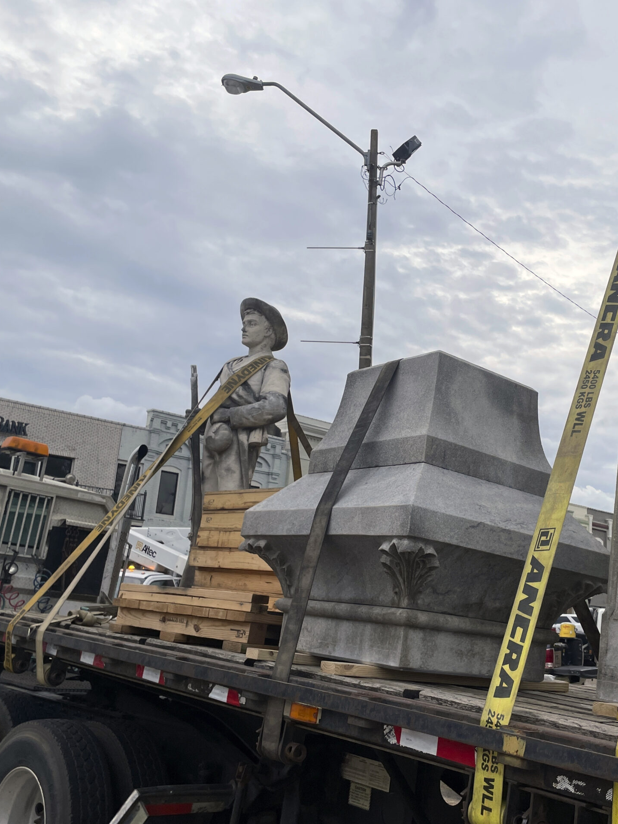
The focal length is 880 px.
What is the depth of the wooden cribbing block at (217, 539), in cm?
633.2
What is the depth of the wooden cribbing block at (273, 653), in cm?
448.8
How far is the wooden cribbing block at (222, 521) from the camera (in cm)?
638.9
